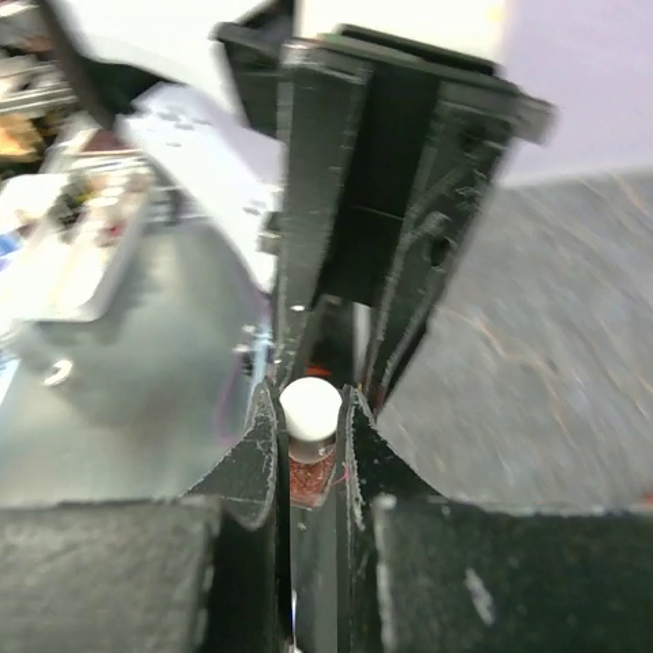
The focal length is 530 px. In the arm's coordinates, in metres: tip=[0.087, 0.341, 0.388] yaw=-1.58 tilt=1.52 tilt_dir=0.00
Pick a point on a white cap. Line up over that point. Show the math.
White cap: at (310, 402)
Going straight down, the gripper lands at: (406, 621)
Offset right in the image ≈ 0.001 m
Offset up in the image ≈ -0.010 m, ignoring height (the point only appears above the landing spot because of the viewpoint)
Image right, in the arm's axes = (cos(yaw), sin(yaw)) = (cos(-1.58), sin(-1.58)) = (-0.009, -1.000)
Image up, in the arm's axes = (-sin(yaw), cos(yaw)) = (1.000, -0.009)
Move = offset right · image right + offset up · image up = 0.001 · (-0.009, -1.000) + (-0.010) · (1.000, -0.009) = (-0.010, -0.001) m
Goal = tip + move = (0.087, 0.341) + (-0.010, -0.001) = (0.077, 0.340) m
Distance to move = √((-0.010)² + (-0.001)²) = 0.010 m
Lined up to begin with (within 0.02 m)? 0.010 < 0.02, so yes
